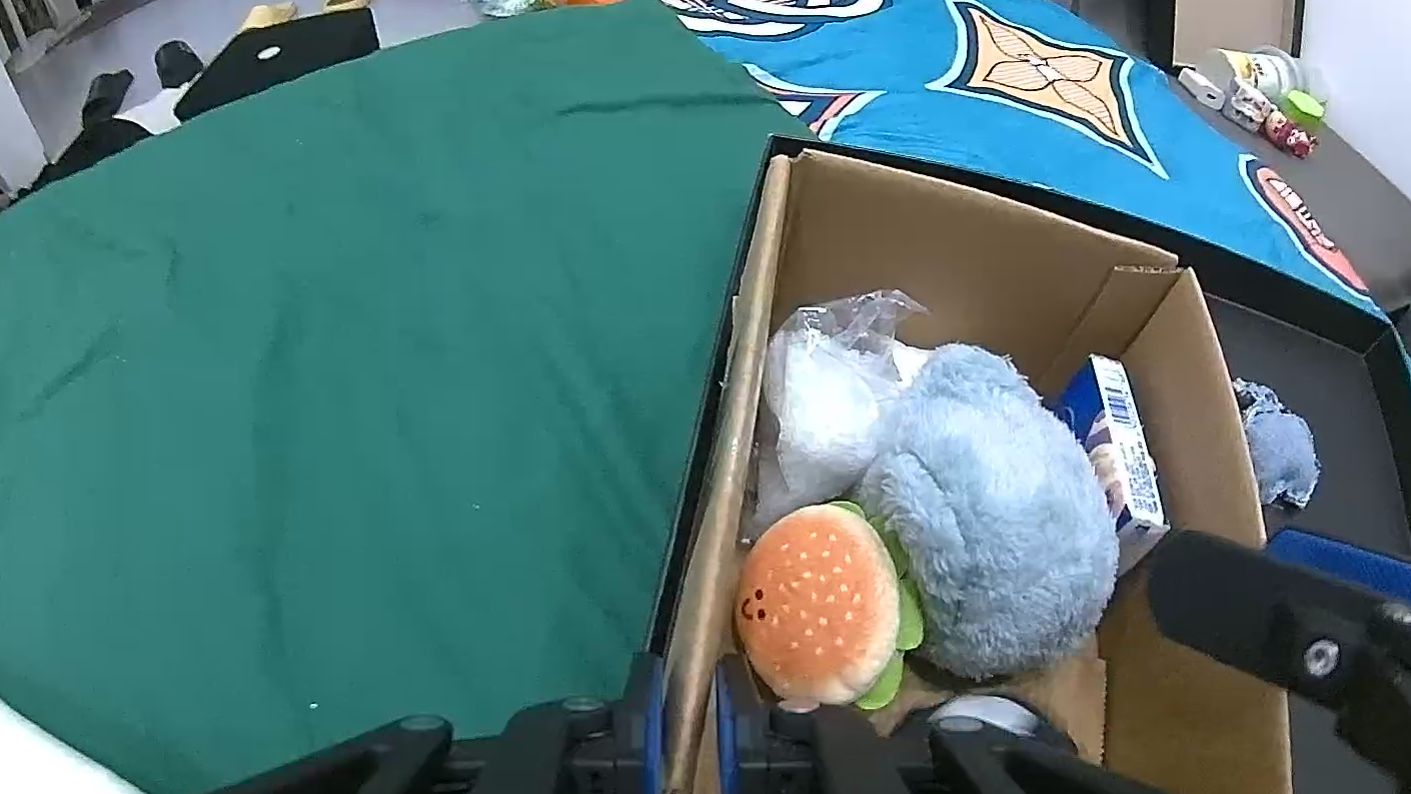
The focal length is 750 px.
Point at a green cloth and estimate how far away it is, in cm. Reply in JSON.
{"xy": [300, 327], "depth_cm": 32.2}
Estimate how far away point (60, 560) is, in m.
0.255
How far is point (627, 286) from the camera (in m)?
0.334
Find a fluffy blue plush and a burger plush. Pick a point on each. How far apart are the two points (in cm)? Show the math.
Fluffy blue plush: pixel (991, 527), depth ≈ 17.9 cm
Burger plush: pixel (819, 618), depth ≈ 19.5 cm
Gap in the image plane ≈ 4.9 cm
Depth gap = 19.5 − 17.9 = 1.6 cm
Straight-line distance = √(gap in the image plane² + depth gap²) = √(4.9² + 1.6²) = 5.2 cm
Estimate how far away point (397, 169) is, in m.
0.381
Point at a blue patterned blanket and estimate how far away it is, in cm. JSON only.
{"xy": [999, 78], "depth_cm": 45.3}
